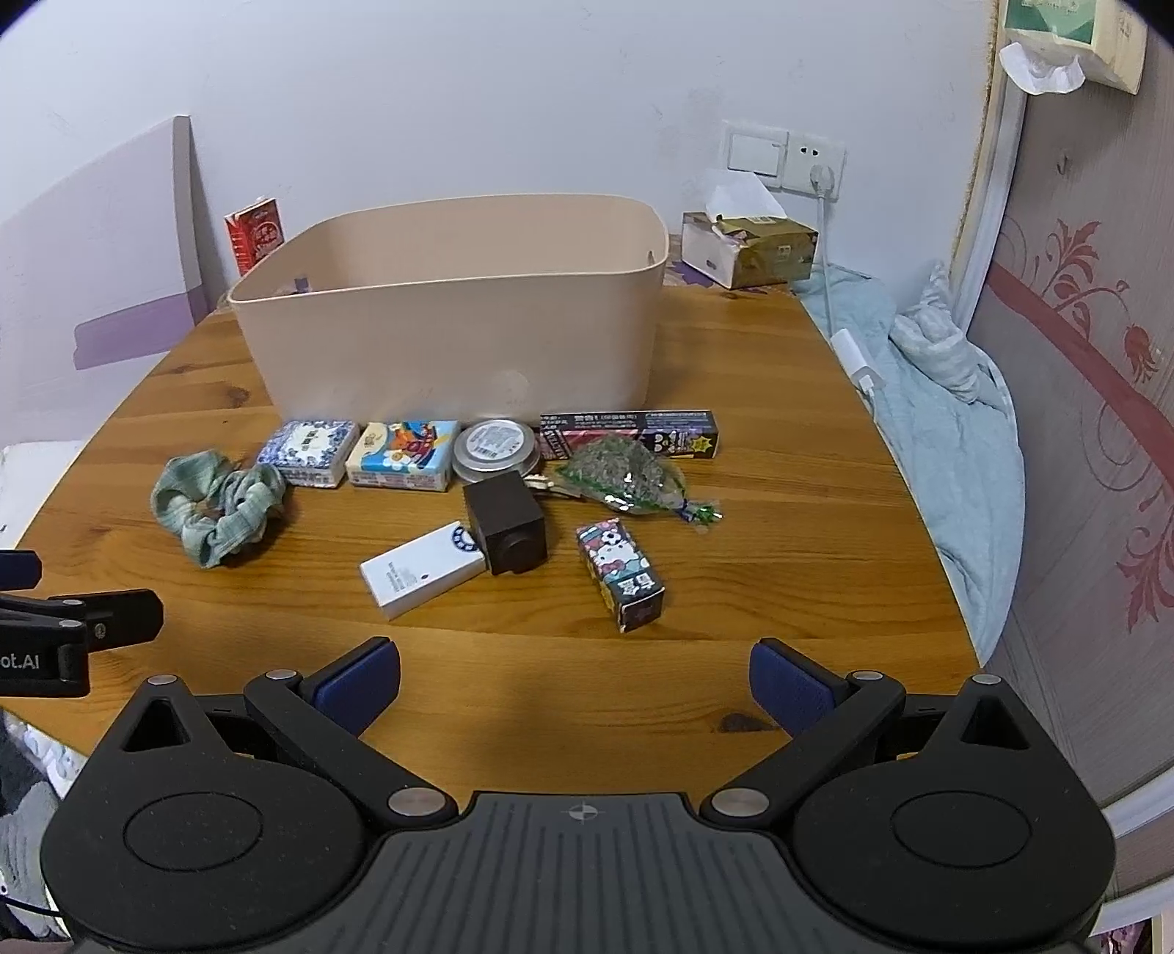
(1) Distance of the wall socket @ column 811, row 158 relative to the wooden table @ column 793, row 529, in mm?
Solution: Around 587 mm, point to point.
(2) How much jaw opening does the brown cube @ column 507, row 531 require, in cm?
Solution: Somewhere near 4 cm.
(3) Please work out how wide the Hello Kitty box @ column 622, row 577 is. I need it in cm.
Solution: 3 cm wide.
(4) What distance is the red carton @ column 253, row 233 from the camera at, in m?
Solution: Roughly 0.48 m from the viewpoint.
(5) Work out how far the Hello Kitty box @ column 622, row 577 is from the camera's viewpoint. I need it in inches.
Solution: It's 10 in away.
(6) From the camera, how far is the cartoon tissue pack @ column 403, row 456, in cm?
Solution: Somewhere near 32 cm.
